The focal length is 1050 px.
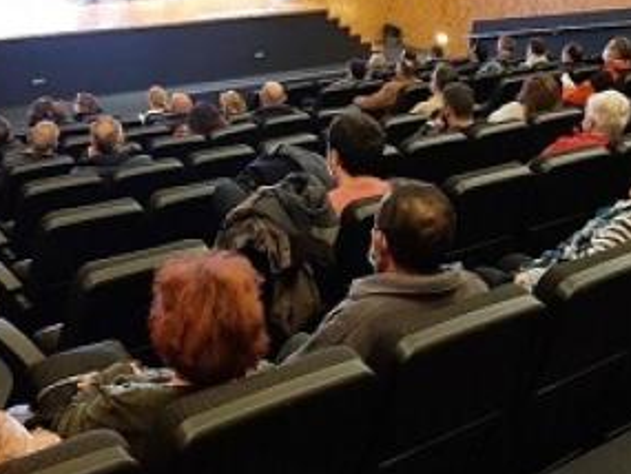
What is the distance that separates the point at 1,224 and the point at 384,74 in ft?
15.1

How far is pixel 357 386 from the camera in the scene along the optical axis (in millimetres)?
1901

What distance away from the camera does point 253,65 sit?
12.4 meters

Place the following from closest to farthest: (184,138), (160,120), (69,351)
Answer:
1. (69,351)
2. (184,138)
3. (160,120)

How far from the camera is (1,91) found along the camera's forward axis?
34.7 ft

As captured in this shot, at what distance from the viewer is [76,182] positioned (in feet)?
14.1

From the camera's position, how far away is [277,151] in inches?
144

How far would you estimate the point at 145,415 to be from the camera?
6.45ft

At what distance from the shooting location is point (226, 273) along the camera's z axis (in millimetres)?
1955

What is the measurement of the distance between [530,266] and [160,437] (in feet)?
5.90

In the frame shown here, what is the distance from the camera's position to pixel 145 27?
37.2 feet

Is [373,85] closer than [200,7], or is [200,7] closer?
[373,85]

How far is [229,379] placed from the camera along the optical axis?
1.97 metres

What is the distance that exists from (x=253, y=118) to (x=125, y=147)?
92cm

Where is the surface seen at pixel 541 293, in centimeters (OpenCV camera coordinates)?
(50, 12, 232)

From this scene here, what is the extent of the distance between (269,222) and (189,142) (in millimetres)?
2635

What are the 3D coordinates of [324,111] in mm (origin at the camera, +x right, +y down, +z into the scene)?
(57, -806, 6746)

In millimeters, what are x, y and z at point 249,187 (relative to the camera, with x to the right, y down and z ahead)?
(-229, -173, 3627)

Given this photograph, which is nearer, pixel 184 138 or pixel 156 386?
pixel 156 386

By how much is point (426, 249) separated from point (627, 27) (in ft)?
28.8

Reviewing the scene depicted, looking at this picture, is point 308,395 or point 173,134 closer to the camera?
point 308,395

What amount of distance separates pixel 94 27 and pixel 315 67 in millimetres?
3065

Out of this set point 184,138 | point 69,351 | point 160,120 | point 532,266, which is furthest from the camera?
point 160,120
